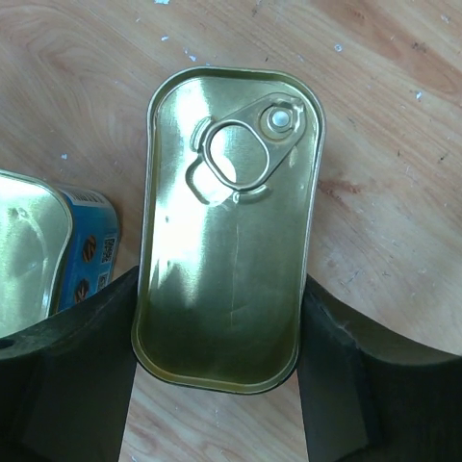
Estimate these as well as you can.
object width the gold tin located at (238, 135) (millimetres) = 52
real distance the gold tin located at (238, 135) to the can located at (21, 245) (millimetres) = 80
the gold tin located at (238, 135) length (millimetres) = 99
